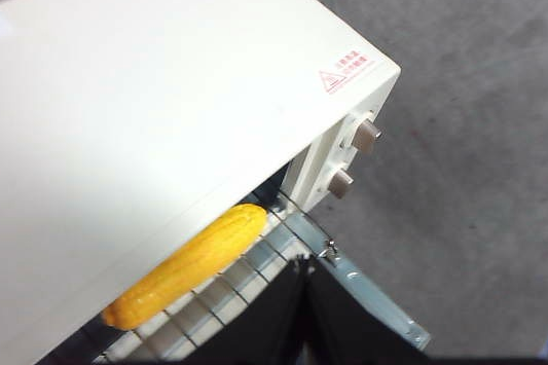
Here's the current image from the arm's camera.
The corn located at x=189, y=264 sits 8.7 in from the gripper's fingertips.
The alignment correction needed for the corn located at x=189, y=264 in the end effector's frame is 3.2 in left and 4.0 in down.
